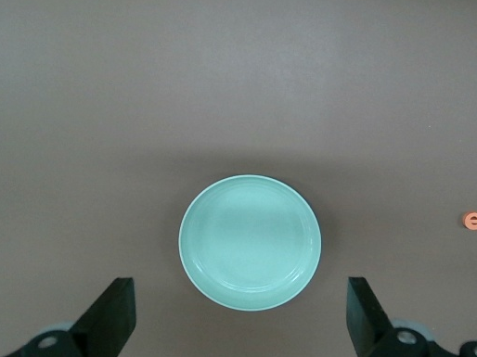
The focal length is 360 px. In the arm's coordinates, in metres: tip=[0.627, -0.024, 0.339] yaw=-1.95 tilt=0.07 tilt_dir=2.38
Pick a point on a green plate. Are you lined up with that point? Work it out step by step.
Green plate: at (250, 237)
Where the gripper would land: (263, 156)
Gap right in the image ~ -0.022 m
Gap up in the image ~ -0.118 m
Image right, in the arm's axes = (cos(yaw), sin(yaw)) = (cos(-1.95), sin(-1.95)) = (-0.370, -0.929)
Image up, in the arm's axes = (-sin(yaw), cos(yaw)) = (0.929, -0.370)
Move = gap right * image right + gap up * image up = -0.022 * (-0.370, -0.929) + (-0.118) * (0.929, -0.370) = (-0.101, 0.064) m
New position = tip + move = (0.627, -0.024) + (-0.101, 0.064) = (0.526, 0.040) m
Distance to move = sqrt((-0.101)**2 + 0.064**2) = 0.120 m
Lined up (within 0.02 m)? 0.120 >= 0.02, so no
